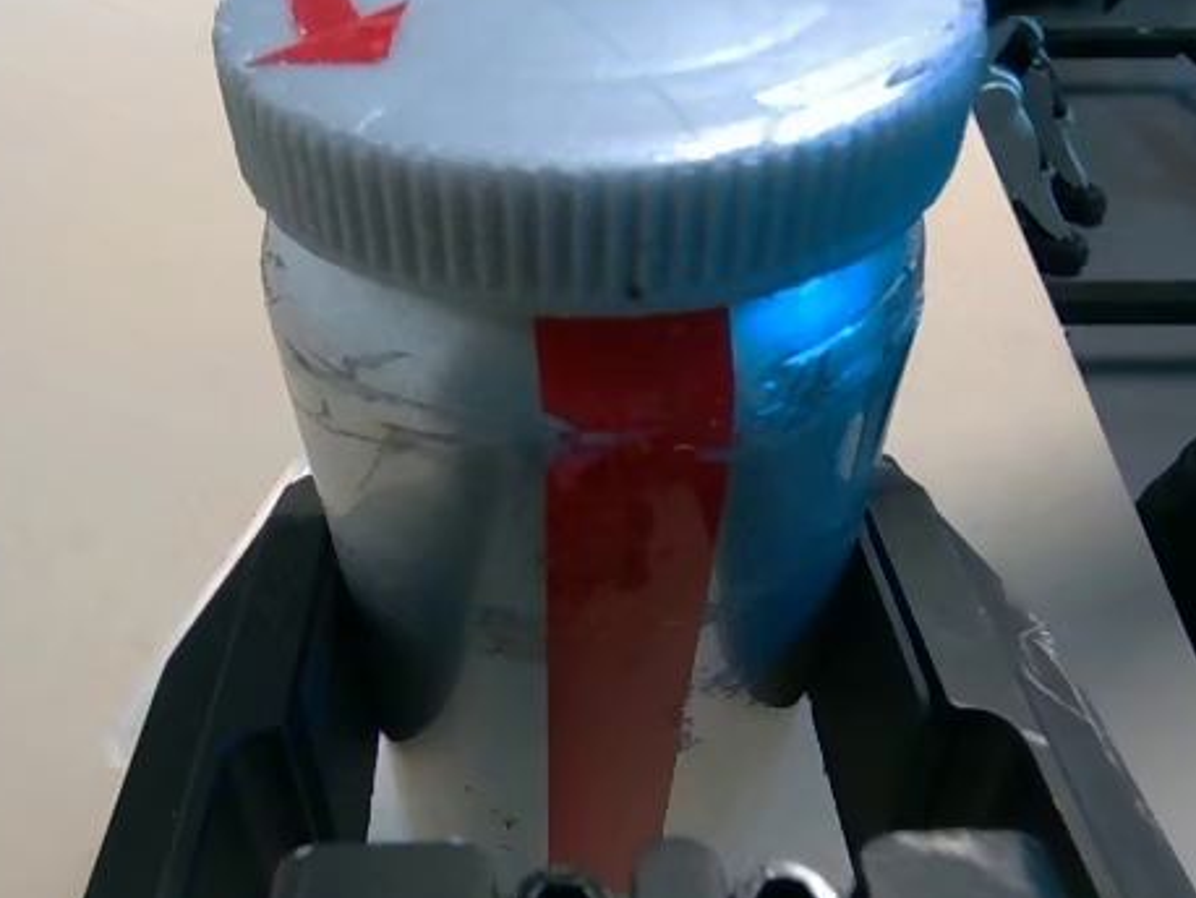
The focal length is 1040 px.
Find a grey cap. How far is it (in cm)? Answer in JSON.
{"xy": [567, 82], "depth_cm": 6.2}
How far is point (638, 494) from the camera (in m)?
0.073
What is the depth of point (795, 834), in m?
0.212
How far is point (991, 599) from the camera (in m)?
0.088
